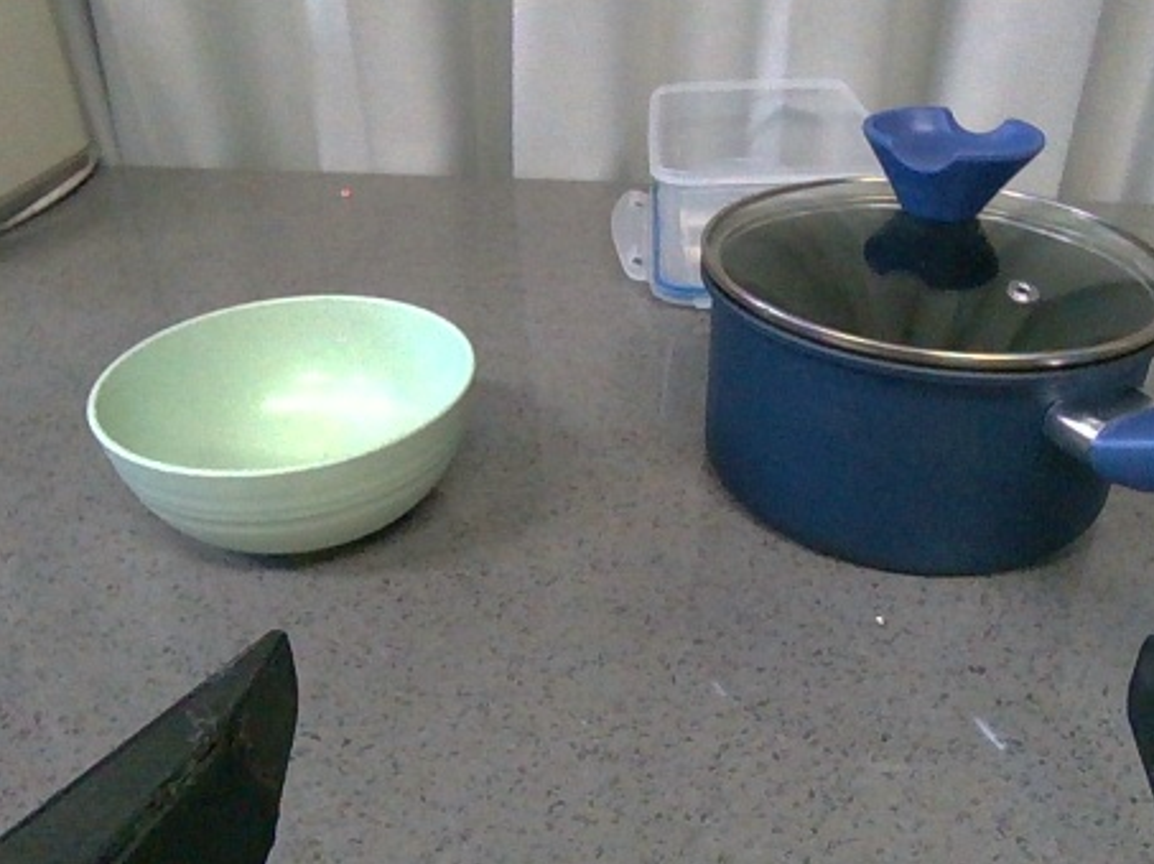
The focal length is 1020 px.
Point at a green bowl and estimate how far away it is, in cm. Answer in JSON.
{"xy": [289, 421], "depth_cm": 41.7}
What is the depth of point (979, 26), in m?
0.662
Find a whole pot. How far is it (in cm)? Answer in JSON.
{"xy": [951, 426], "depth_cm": 31.4}
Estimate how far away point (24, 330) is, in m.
0.525
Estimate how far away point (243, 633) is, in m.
0.327
